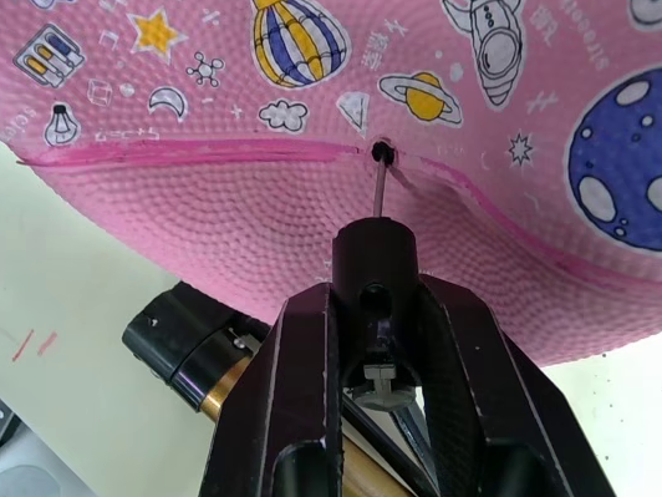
Relative to pixel <601, 222>, pixel <83, 298> is further back by 0.148 metres.
Pixel <503, 412> and pixel <83, 298> sit about 0.219 metres from each other.
Looking through the camera, pixel <91, 488> is about 0.242 metres away.
